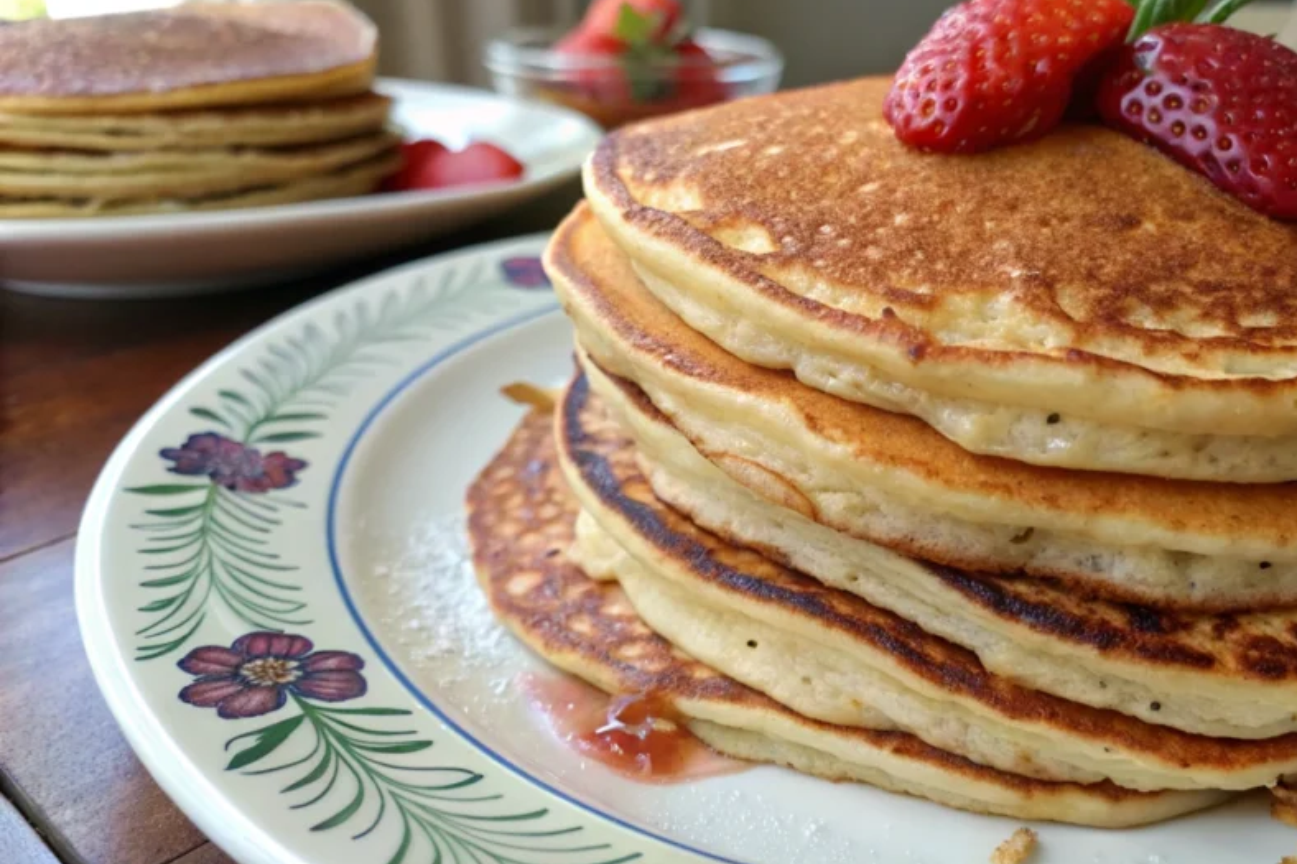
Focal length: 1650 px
In the real world, how long is the glass bowl? Answer: It's 3.6 inches long.
Range to the red strawberry at [1235, 114]? Answer: The red strawberry at [1235, 114] sits about 9.0 inches away.
dist the red strawberry at [1235, 114] to the glass bowl at [624, 84]? Answer: Close to 12.1 inches.
